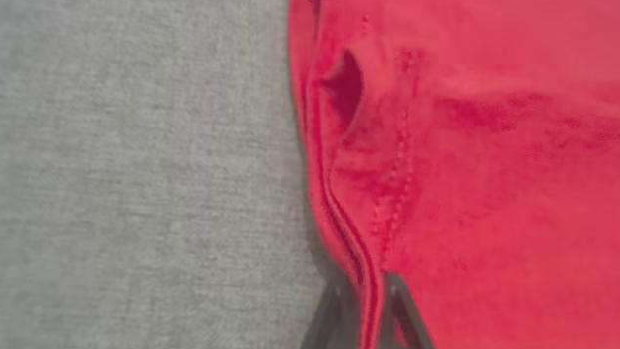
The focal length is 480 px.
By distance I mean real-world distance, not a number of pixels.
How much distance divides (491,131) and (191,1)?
0.09 metres

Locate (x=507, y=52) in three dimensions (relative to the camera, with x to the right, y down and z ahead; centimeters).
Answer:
(6.1, -3.8, 14.9)

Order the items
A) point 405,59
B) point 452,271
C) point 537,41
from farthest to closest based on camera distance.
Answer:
point 537,41, point 405,59, point 452,271

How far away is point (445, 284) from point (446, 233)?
0.042 ft

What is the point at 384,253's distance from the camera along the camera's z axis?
102mm

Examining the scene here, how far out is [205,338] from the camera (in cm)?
9.2

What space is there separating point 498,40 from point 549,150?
4.3cm

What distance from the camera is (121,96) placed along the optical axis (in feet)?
0.40

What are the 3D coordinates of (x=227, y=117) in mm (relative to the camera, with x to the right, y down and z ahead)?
(-19, -13, 122)

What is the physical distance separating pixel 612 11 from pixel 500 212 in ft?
0.38

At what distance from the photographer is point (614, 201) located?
0.12 meters

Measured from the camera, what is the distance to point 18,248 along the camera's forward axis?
3.87 inches

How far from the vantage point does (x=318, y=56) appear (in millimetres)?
132

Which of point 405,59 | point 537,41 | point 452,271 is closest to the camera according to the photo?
point 452,271

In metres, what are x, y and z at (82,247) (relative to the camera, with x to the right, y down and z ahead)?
(-0.044, 0.015, 0.100)

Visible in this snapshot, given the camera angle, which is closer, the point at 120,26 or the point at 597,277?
the point at 597,277

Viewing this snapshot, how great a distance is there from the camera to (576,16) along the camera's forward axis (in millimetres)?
169

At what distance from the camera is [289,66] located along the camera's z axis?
0.442 ft

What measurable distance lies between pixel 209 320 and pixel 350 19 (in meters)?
0.09

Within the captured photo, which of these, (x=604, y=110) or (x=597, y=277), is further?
(x=604, y=110)

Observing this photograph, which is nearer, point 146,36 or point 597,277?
point 597,277

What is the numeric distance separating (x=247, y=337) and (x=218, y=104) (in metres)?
0.06

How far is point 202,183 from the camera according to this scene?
0.364 ft
